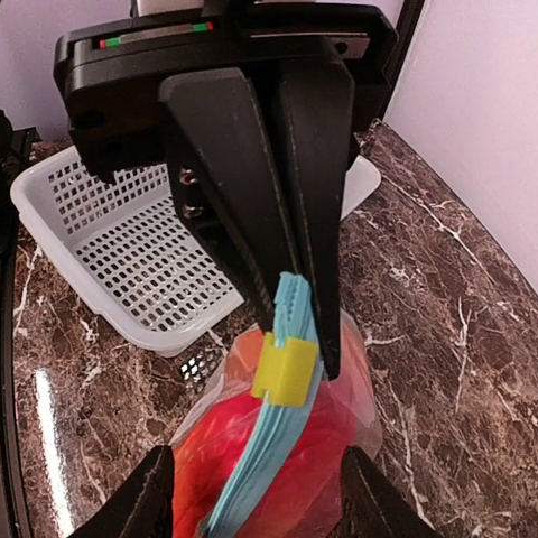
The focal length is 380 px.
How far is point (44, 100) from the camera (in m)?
0.549
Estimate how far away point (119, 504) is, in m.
0.064
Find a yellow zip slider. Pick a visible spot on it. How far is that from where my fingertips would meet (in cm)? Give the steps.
Where the fingertips would meet: at (257, 464), depth ≈ 9.4 cm
Yellow zip slider: at (285, 369), depth ≈ 7.6 cm
Ahead = object depth − fingertip depth = 7.6 − 9.4 = -1.8 cm
Right of the fingertips ≈ 0.5 cm
Down from the fingertips ≈ -3.2 cm
Total distance = √(ahead² + right² + down²) = √((-1.8)² + 0.5² + (-3.2)²) = 3.7 cm
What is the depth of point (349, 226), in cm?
51.7
